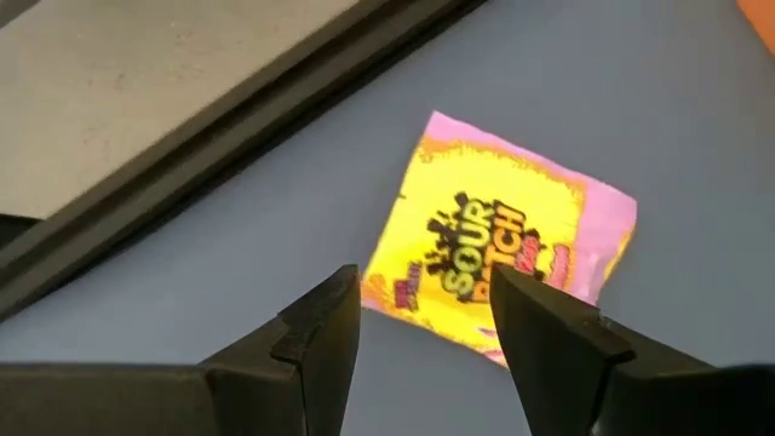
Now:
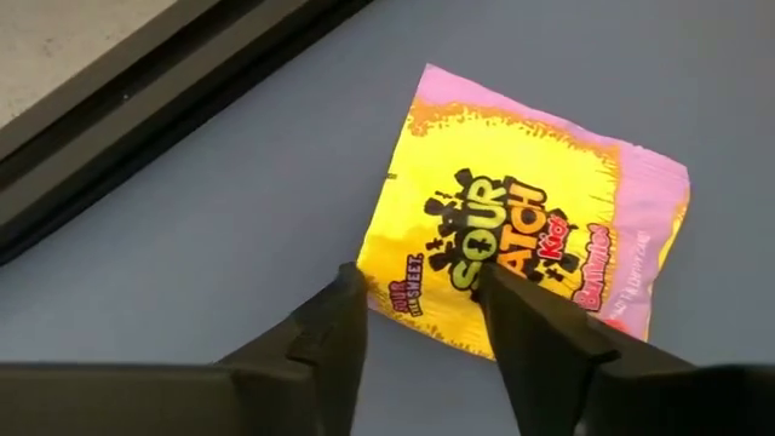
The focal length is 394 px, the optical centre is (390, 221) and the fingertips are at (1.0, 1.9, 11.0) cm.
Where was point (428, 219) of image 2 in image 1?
[428, 235]
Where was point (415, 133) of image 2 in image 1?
[424, 162]
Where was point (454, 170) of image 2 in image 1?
[454, 192]
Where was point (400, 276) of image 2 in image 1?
[403, 278]
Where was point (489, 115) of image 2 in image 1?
[483, 150]
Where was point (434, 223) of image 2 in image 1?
[432, 238]
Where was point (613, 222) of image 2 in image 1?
[574, 243]
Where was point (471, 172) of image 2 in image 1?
[467, 195]
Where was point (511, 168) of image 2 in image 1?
[499, 193]
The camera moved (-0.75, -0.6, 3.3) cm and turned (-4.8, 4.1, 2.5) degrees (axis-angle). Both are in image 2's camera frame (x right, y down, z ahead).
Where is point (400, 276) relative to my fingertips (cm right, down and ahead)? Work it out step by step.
In image 1: (403, 278)
Lens distortion: small
Corrected for the turn = (403, 278) rotated by (4.8, -4.1, -2.5) degrees = (377, 245)
Shift in y = 245 - 276 = -31 px
Pixels from centre = 245 - 221 = 24 px
Depth = (focal length · move down - pixels from centre · move ahead) / shift = (394 · (-0.6) - 24 · 3.3) / (-31) = (-236.4 - 79.2) / (-31) = -315.6 / (-31) = 10.2 cm
Right of the camera = (x - centre x) · depth / focal length = (400 - 390) · 10.2 / 394 = 0.3 cm
Down from the camera = (y - centre y) · depth / focal length = (276 - 221) · 10.2 / 394 = 1.4 cm
Offset = (right, down, depth) - fingertips = (0.3, 1.4, 10.2) - (1.0, 1.9, 11.0) = (-0.7, -0.5, -0.8) cm
Would closing now pinch that exact spot? yes
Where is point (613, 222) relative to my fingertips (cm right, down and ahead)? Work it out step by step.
In image 1: (574, 243)
Lens distortion: small
Corrected for the turn = (574, 243) rotated by (4.8, -4.1, -2.5) degrees = (541, 203)
Shift in x = 541 - 613 = -72 px
Pixels from centre = 541 - 390 = 151 px
Depth = (focal length · move right - pixels from centre · move ahead) / shift = (394 · (-0.75) - 151 · 3.3) / (-72) = (-295.5 - 498.3) / (-72) = -793.8 / (-72) = 11.0 cm
Right of the camera = (x - centre x) · depth / focal length = (613 - 390) · 11.0 / 394 = 6.2 cm
Down from the camera = (y - centre y) · depth / focal length = (222 - 221) · 11.0 / 394 = 0.0 cm
Offset = (right, down, depth) - fingertips = (6.2, 0.0, 11.0) - (1.0, 1.9, 11.0) = (5.2, -1.9, 0.0) cm
Would closing now pinch that exact spot? no
